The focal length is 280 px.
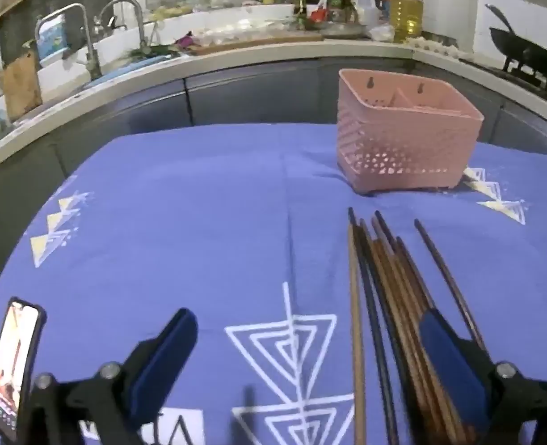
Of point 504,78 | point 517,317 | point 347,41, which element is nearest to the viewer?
point 517,317

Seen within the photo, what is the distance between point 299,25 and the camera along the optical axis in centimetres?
78.8

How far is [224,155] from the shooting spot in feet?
1.241

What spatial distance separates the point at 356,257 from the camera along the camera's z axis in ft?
0.770

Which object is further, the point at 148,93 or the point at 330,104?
the point at 330,104

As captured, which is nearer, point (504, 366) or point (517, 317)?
point (504, 366)

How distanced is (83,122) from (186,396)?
674 millimetres

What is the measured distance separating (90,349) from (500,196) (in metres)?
0.512

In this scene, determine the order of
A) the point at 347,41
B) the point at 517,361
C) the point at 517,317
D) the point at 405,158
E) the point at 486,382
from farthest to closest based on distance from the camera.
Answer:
the point at 347,41 → the point at 405,158 → the point at 517,317 → the point at 517,361 → the point at 486,382

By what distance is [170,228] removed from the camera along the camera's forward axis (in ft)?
0.905

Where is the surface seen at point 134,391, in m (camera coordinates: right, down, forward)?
(-0.043, 0.048, 0.063)

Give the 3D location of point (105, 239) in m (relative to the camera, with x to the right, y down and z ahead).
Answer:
(-0.192, 0.016, 0.272)

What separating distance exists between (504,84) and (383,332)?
0.773m

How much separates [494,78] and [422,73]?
0.285 m

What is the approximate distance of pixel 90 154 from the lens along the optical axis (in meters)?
0.590

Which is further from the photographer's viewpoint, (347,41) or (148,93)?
(347,41)

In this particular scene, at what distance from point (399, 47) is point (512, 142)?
482 mm

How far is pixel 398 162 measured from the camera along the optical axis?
27.2 cm

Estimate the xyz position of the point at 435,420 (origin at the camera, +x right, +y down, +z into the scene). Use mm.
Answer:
(104, 132, 124)

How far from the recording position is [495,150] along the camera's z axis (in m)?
0.404

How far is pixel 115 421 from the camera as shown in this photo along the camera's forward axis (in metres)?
0.048

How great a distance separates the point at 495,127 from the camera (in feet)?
1.876

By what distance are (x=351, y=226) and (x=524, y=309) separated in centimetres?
19.8
